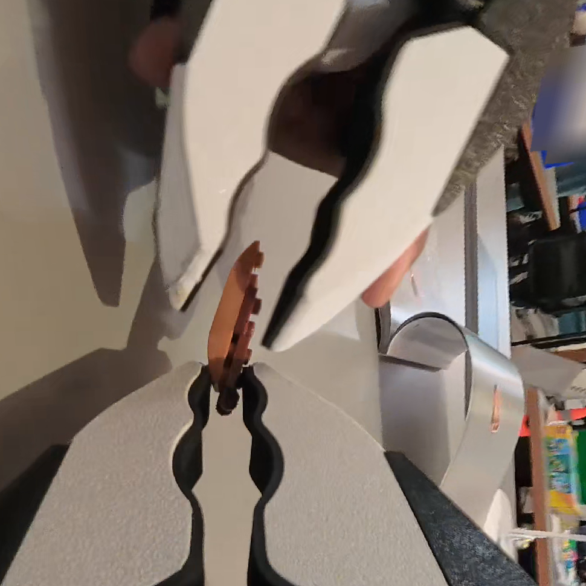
Which lies at a shorter distance from the camera: the spot at pixel (239, 21) or the spot at pixel (324, 581)?
The spot at pixel (324, 581) is closer.
Which one is farther, camera-wise: the spot at pixel (343, 151) or the spot at pixel (411, 231)?
Probably the spot at pixel (343, 151).
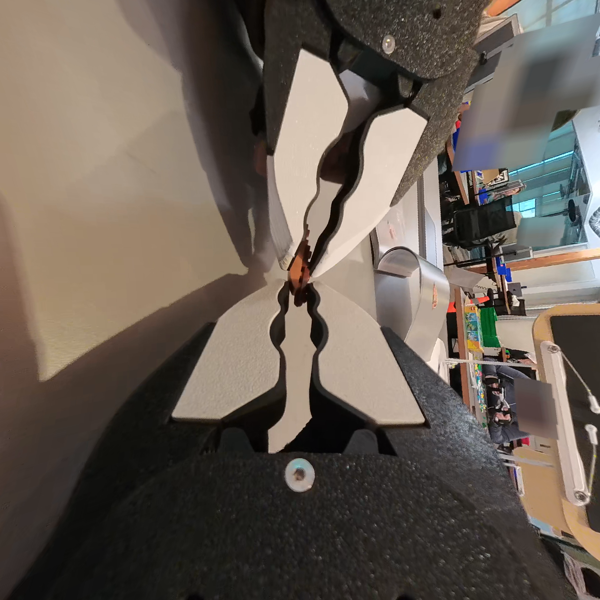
Which lies at a shorter distance from the camera: the spot at pixel (205, 206) or the spot at pixel (9, 155)?
The spot at pixel (9, 155) is closer.
Which one is farther, camera-wise: the spot at pixel (322, 95) or the spot at pixel (445, 401)?
Probably the spot at pixel (322, 95).
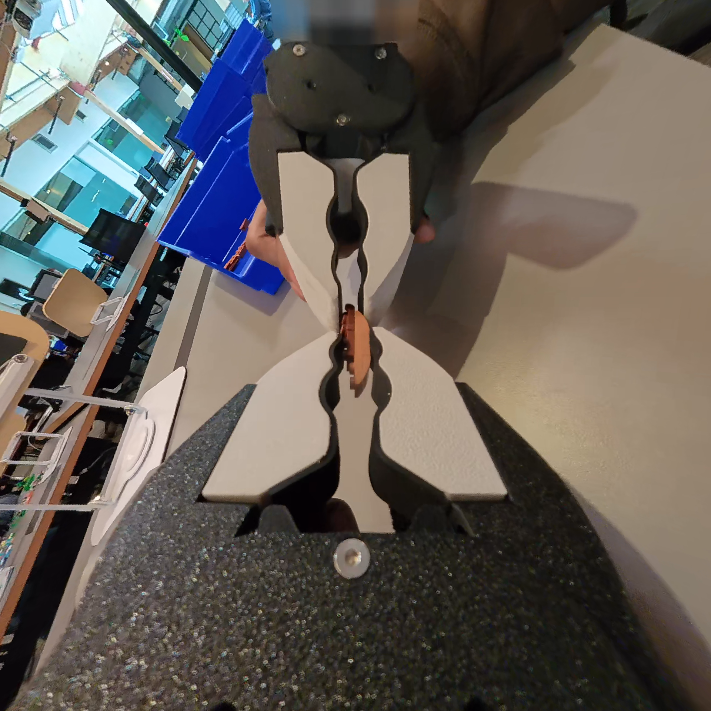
Which lies at a shorter distance from the camera: the spot at pixel (504, 70) or the spot at pixel (294, 244)?
The spot at pixel (294, 244) is closer.
Which one is farther, camera-wise: the spot at pixel (112, 317) or the spot at pixel (374, 236)?
Probably the spot at pixel (112, 317).
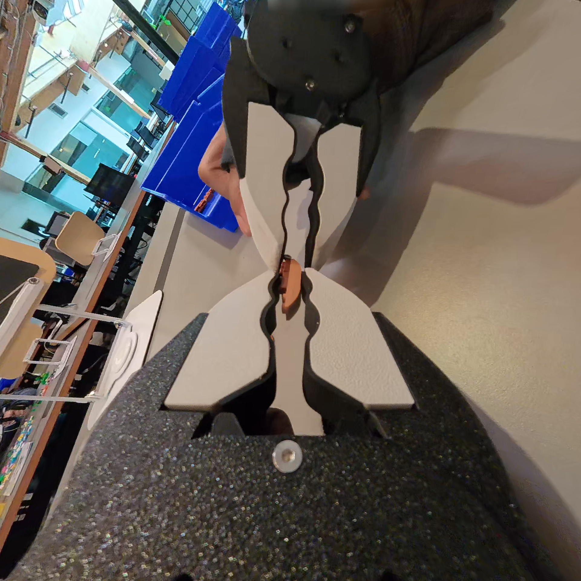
Which lies at a shorter distance from the camera: the spot at pixel (70, 383) or the spot at pixel (414, 7)?
The spot at pixel (414, 7) is closer.
Which one is farther, camera-wise: the spot at pixel (101, 289) or the spot at pixel (107, 309)?
Probably the spot at pixel (107, 309).
